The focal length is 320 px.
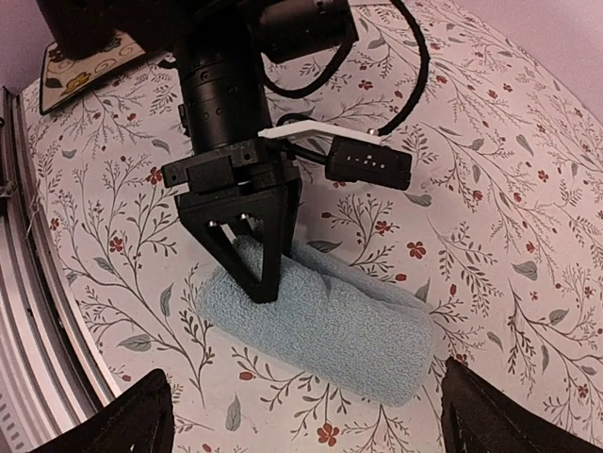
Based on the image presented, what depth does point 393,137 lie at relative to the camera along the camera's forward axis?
0.311 metres

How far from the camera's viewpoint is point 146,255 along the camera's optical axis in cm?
26.2

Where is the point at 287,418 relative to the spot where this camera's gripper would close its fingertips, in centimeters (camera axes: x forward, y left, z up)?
(12.0, 1.3, -9.5)

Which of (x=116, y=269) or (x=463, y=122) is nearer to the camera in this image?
(x=116, y=269)

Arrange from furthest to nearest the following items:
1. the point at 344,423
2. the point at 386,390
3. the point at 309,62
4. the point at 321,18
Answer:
the point at 309,62
the point at 344,423
the point at 386,390
the point at 321,18

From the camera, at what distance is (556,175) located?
0.987 ft

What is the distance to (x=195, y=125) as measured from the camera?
19.0 cm

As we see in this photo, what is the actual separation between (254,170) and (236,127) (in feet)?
0.103

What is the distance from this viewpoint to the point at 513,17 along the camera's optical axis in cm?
37.4

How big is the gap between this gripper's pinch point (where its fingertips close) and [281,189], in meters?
0.115

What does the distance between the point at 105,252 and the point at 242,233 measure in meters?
0.149

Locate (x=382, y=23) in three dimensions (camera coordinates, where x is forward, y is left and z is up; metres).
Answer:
(0.395, -0.115, 0.292)

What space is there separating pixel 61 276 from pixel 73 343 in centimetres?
6.7

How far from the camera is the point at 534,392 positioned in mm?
212

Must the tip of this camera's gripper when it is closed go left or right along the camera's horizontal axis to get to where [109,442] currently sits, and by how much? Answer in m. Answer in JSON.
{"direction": "left", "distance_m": 0.049}

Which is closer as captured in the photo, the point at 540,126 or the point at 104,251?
the point at 104,251

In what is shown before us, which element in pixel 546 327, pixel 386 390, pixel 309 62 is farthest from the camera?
pixel 309 62

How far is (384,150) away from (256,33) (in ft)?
0.349

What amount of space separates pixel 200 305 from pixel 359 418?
14.7 centimetres

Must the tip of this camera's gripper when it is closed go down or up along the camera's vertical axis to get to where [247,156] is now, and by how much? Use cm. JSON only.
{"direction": "up", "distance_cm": 9.0}

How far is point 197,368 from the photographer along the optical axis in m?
0.226

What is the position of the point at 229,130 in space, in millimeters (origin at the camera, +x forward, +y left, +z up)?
(187, 45, 57)

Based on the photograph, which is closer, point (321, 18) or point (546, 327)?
point (321, 18)

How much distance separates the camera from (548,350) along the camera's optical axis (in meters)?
0.227

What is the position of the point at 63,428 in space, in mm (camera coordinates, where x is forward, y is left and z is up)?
(194, 218, -186)

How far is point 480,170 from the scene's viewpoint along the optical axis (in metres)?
0.299

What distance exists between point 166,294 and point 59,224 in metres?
0.156
